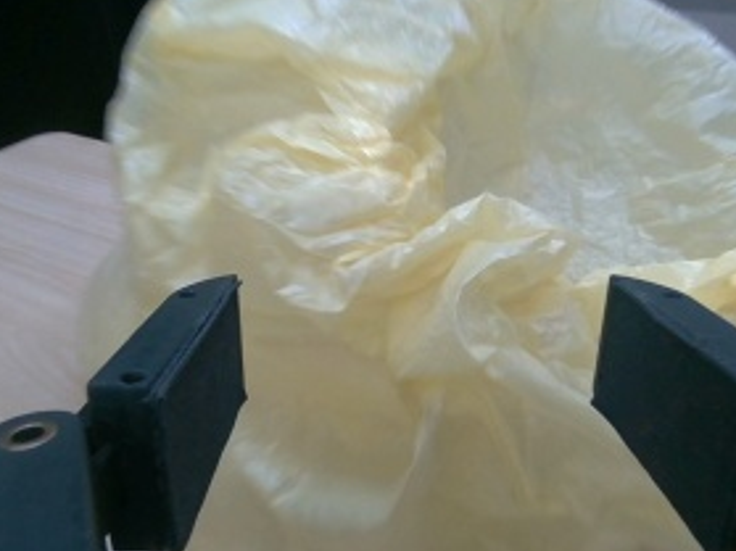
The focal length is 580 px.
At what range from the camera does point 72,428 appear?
0.07 m

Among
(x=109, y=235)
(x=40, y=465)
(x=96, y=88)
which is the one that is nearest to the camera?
(x=40, y=465)

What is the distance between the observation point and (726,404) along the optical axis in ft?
0.23

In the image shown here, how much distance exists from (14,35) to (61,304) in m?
1.34

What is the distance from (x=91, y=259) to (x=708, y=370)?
0.42 metres

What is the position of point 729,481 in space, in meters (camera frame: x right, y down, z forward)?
(0.044, 0.025, 0.069)

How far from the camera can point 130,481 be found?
6.8cm

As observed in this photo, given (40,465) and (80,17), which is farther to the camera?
(80,17)

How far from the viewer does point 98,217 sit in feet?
1.52

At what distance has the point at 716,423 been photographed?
7.1 cm

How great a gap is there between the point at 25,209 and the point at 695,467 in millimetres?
527

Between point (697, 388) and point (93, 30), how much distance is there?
1625 mm

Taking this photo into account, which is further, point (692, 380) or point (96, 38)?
point (96, 38)

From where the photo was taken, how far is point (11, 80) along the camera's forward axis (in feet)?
4.70

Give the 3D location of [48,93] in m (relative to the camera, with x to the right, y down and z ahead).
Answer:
(-0.834, -0.476, 1.494)

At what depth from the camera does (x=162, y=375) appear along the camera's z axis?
70 mm

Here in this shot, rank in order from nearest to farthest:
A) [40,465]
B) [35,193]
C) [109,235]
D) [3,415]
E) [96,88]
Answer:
[40,465]
[3,415]
[109,235]
[35,193]
[96,88]

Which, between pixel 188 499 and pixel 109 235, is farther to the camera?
pixel 109 235

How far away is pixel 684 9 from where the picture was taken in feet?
3.73

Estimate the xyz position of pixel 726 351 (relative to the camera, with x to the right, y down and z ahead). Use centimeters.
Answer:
(4.7, 1.0, 7.4)

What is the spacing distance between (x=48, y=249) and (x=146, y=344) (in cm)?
40.9

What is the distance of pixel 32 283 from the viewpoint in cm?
39.3

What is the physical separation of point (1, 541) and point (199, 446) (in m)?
0.03
